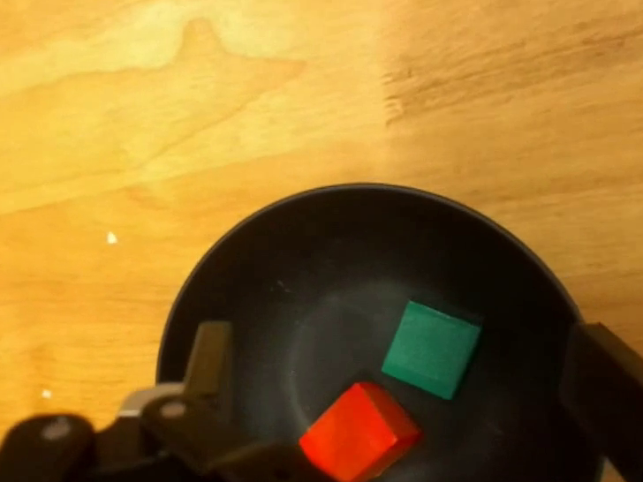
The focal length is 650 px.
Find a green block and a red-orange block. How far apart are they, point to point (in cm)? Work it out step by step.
Green block: pixel (437, 337), depth ≈ 28.0 cm
Red-orange block: pixel (363, 434), depth ≈ 26.5 cm
Gap across the image ≈ 5.2 cm
Depth gap = 28.0 - 26.5 = 1.5 cm
Straight-line distance = sqrt(gap across the image^2 + depth gap^2) = sqrt(5.2^2 + 1.5^2) = 5.4 cm
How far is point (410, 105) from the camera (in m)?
0.29
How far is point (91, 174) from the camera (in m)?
0.35
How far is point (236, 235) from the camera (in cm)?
25.0
